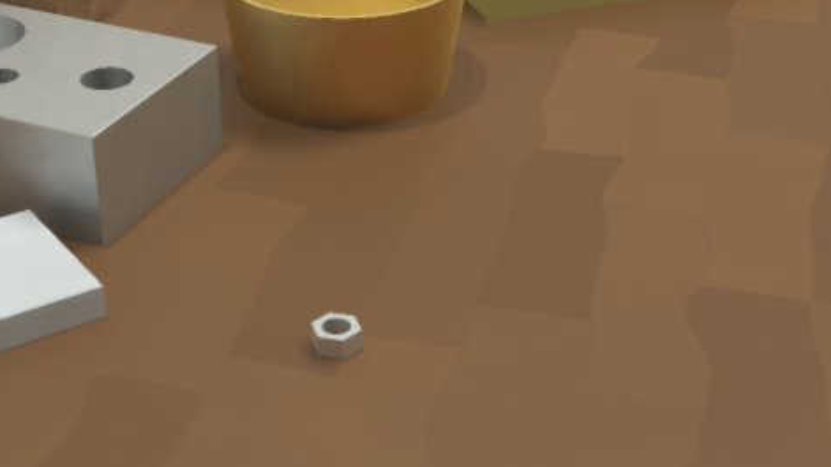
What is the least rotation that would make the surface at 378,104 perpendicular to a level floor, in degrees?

roughly 9°

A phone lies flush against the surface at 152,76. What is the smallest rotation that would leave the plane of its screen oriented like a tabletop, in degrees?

roughly 1°

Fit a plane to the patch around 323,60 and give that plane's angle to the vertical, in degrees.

roughly 8°

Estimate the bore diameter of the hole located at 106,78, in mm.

roughly 18 millimeters

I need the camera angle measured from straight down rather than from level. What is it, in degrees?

roughly 60°

